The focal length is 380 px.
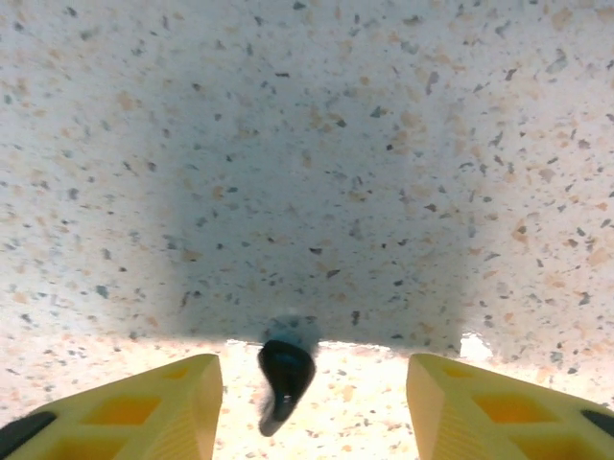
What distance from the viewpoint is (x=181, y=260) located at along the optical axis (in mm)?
103

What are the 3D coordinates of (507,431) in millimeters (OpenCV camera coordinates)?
(31, 31, 58)

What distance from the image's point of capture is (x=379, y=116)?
89 millimetres

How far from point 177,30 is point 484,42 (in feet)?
0.231

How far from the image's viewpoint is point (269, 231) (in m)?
0.099

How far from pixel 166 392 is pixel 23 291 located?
0.234 ft

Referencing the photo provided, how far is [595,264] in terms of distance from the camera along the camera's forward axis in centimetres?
9.3

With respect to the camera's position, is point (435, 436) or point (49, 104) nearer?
point (435, 436)

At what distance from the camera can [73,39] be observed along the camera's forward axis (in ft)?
0.298

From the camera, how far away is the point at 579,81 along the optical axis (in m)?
0.083

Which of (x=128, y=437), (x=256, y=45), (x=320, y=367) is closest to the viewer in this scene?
(x=128, y=437)

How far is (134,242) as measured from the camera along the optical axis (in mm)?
103

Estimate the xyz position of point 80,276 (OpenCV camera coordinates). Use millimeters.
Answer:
(-66, 12, 108)

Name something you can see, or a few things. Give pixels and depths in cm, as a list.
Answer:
- black earbud (286,376): 10.0 cm

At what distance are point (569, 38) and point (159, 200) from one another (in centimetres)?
10.4

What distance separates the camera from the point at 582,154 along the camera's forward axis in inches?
3.42

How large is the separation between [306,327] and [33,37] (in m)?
0.101
